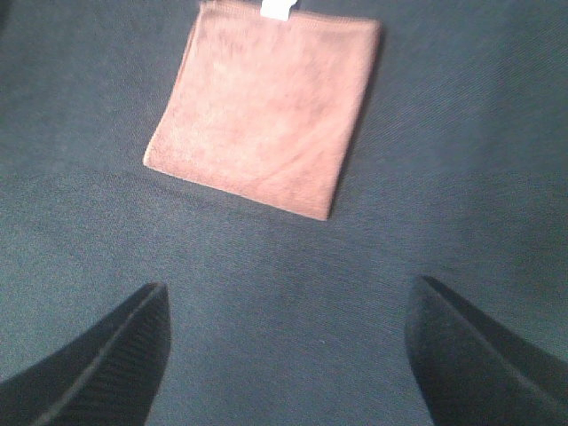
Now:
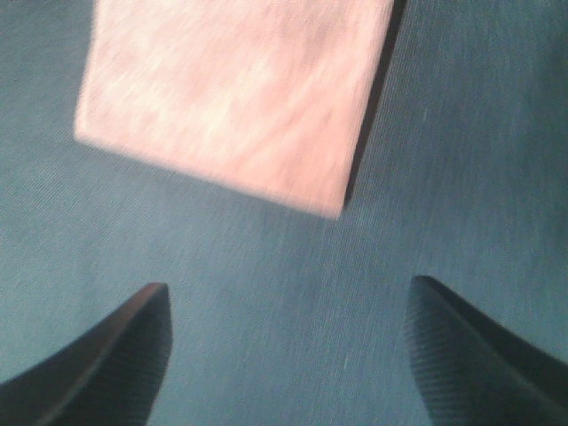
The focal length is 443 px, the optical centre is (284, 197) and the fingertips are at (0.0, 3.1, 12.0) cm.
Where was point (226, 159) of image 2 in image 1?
[250, 179]
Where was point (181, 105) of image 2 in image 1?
[224, 144]
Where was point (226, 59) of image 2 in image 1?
[259, 119]
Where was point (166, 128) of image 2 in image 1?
[211, 158]
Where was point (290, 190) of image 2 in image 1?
[292, 200]
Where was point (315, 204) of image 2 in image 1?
[309, 210]
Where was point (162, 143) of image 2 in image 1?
[206, 167]
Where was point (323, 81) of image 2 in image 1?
[319, 134]
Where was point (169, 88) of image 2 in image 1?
[217, 134]
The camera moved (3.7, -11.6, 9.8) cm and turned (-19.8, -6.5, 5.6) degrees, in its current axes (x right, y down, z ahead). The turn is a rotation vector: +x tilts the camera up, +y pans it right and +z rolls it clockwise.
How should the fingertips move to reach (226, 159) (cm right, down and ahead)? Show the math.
Same point in image 1: (250, 179)
Lens distortion: small
Corrected for the turn = (250, 179) rotated by (19.8, 6.5, -5.6) degrees = (290, 18)
Shift in y = 18 - 159 = -141 px
Pixels from centre = 18 - 197 = -179 px
Depth = (focal length × move down - pixels from centre × move ahead) / shift = (443 × (-11.6) - (-179) × 9.8) / (-141) = (-5138.8 - (-1754.2)) / (-141) = -3384.6 / (-141) = 24.0 cm
Right of the camera = (x - centre x) × depth / focal length = (226 - 284) × 24.0 / 443 = -3.1 cm
Down from the camera = (y - centre y) × depth / focal length = (159 - 197) × 24.0 / 443 = -2.1 cm
From the fingertips = (right, down, depth) - fingertips = (-3.1, -2.1, 24.0) - (0.0, 3.1, 12.0) = (-3.1, -5.2, 12.0) cm
Between the fingers? no
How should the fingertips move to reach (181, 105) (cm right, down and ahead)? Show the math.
Same point in image 1: (224, 144)
Lens distortion: small
Corrected for the turn = (224, 144) rotated by (19.8, 6.5, -5.6) degrees = (258, -19)
Shift in y = -19 - 105 = -124 px
Pixels from centre = -19 - 197 = -216 px
Depth = (focal length × move down - pixels from centre × move ahead) / shift = (443 × (-11.6) - (-216) × 9.8) / (-124) = (-5138.8 - (-2116.8)) / (-124) = -3022 / (-124) = 24.4 cm
Right of the camera = (x - centre x) × depth / focal length = (181 - 284) × 24.4 / 443 = -5.7 cm
Down from the camera = (y - centre y) × depth / focal length = (105 - 197) × 24.4 / 443 = -5.1 cm
From the fingertips = (right, down, depth) - fingertips = (-5.7, -5.1, 24.4) - (0.0, 3.1, 12.0) = (-5.7, -8.2, 12.4) cm
Between the fingers? no
